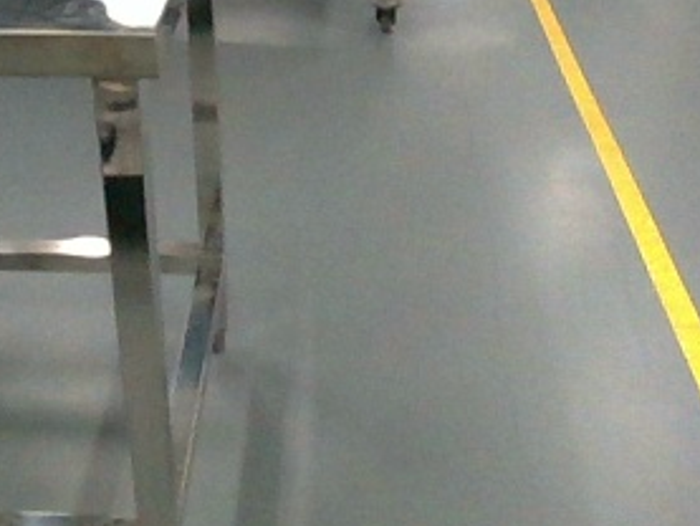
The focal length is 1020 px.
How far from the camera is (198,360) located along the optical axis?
1.384 metres

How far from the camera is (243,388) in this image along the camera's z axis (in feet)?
5.371

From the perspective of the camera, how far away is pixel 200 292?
4.973 ft

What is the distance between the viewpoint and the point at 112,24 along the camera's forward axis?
79.9 cm

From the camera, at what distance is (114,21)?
2.642 ft

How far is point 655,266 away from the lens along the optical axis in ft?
6.568

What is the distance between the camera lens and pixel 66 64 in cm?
78.2
